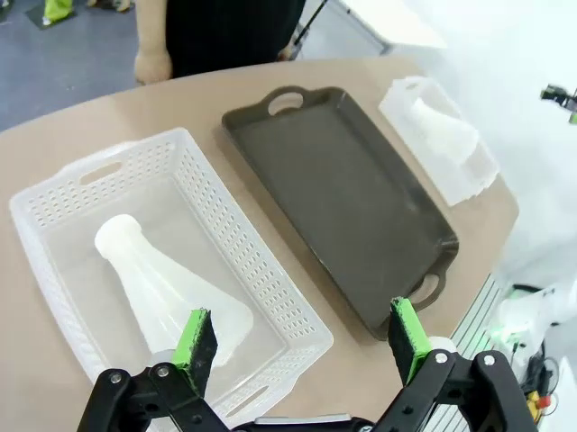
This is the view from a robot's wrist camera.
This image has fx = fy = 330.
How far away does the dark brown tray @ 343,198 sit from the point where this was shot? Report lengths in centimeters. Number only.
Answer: 50.2
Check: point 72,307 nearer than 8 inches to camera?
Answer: no
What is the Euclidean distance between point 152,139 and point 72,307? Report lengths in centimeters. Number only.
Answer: 20.2
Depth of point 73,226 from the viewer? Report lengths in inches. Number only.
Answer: 12.5
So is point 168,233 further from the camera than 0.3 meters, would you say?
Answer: yes
